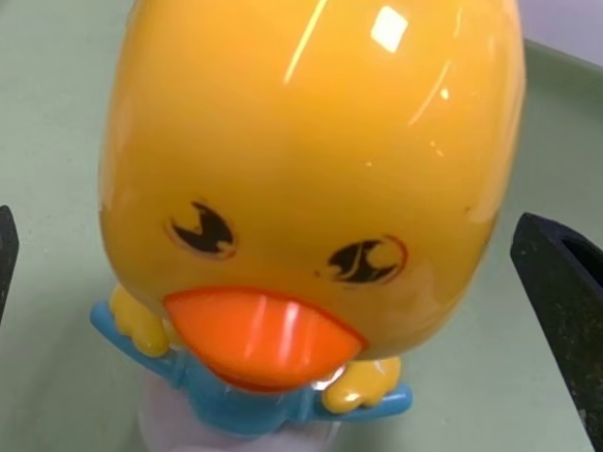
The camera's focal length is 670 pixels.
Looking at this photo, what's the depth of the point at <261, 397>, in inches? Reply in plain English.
The point at <261, 397> sits 4.1 inches from the camera.
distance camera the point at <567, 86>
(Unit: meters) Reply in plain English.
In camera coordinates, the point at <567, 86> has a depth of 0.210 meters.
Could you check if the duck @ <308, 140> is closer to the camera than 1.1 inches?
no
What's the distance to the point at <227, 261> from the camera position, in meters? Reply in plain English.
Looking through the camera, the point at <227, 261> is about 0.068 meters away.
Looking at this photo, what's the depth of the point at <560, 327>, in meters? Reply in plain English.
The distance between the lens and the point at <560, 327> is 0.112 meters.
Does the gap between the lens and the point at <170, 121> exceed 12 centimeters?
no
